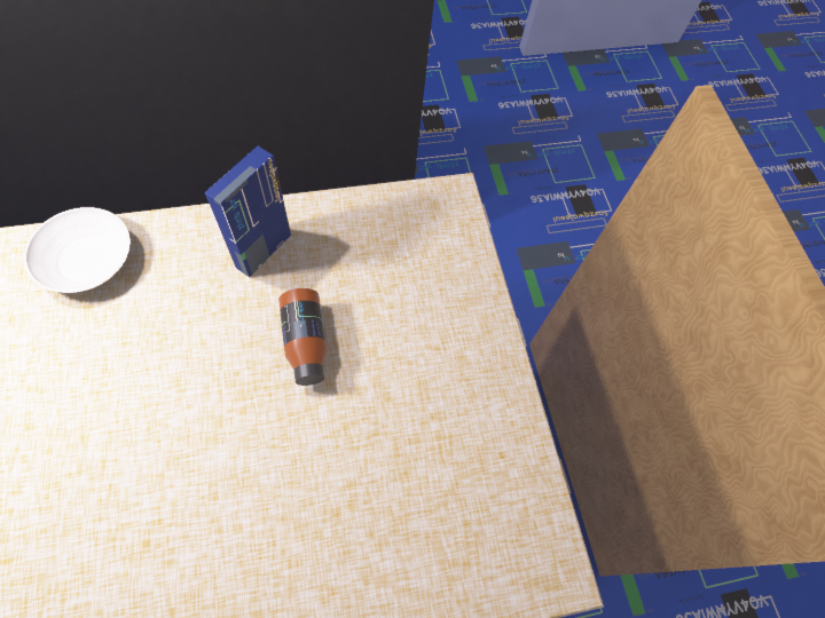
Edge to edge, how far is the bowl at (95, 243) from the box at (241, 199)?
approx. 11.1 centimetres
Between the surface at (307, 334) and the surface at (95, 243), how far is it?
approx. 28.7 centimetres
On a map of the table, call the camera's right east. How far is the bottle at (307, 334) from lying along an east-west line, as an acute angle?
approx. 79°
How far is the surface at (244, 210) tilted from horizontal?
approx. 90°
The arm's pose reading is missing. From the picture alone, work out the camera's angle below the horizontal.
approx. 64°
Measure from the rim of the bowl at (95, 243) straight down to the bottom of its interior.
approx. 2.4 centimetres
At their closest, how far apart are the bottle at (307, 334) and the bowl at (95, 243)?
approx. 17.5 centimetres
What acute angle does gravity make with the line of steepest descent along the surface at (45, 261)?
approx. 48°
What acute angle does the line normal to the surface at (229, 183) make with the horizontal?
approx. 89°
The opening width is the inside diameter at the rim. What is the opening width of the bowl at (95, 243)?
approx. 10.5 centimetres
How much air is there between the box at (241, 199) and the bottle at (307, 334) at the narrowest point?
approx. 5.7 centimetres
